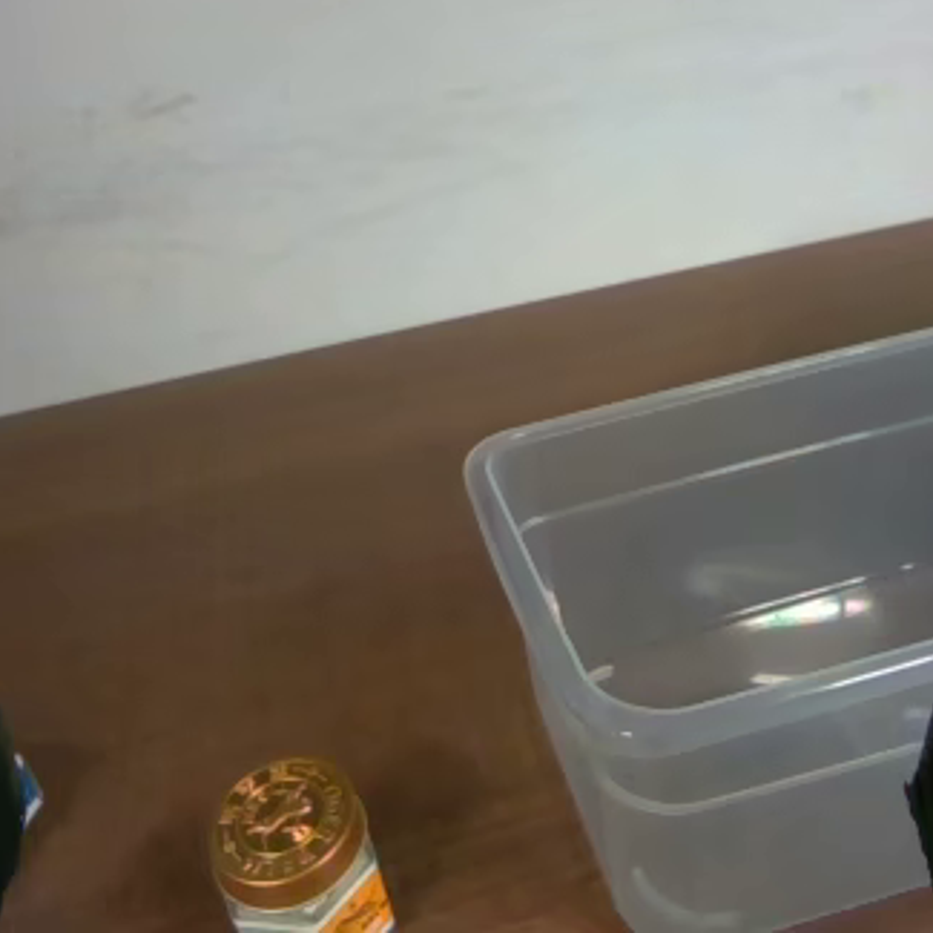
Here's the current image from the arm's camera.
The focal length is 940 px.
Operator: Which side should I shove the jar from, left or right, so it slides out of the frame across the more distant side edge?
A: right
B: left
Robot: B
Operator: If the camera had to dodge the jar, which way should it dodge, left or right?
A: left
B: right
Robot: B
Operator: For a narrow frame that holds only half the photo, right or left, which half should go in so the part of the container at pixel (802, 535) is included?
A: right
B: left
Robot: A
